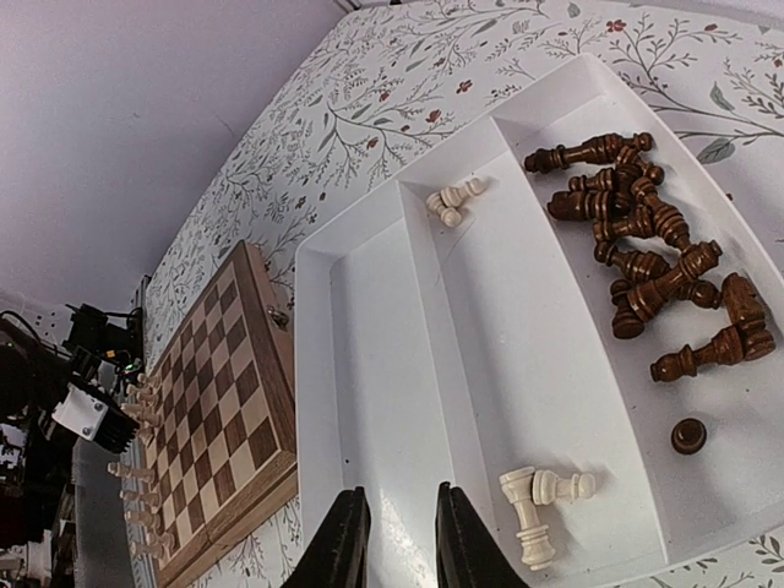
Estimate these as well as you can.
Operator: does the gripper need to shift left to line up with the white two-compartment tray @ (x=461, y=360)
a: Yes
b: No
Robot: b
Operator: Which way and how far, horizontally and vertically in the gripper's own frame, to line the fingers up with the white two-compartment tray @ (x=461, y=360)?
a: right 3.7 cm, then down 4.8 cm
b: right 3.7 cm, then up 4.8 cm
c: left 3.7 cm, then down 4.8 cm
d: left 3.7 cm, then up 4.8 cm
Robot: a
